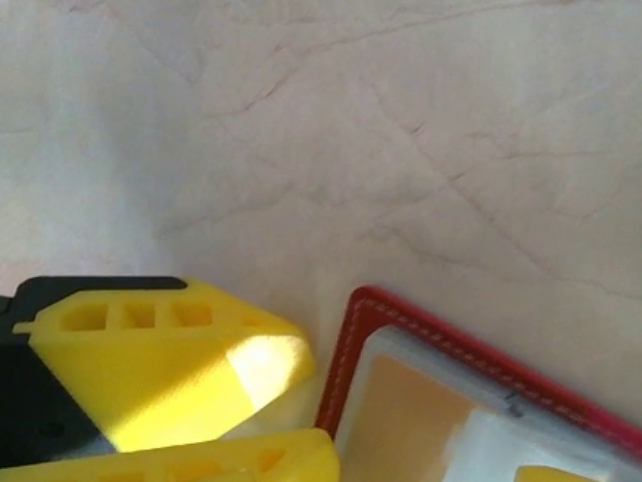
### Is the point at (64, 161) less than 160 mm from the camera? Yes or no?
No.

### From this vantage point, how far off is the point at (502, 210)?
115 mm.

### Is the point at (457, 154) less than 80 mm away from where the picture was taken? Yes or no?
No.

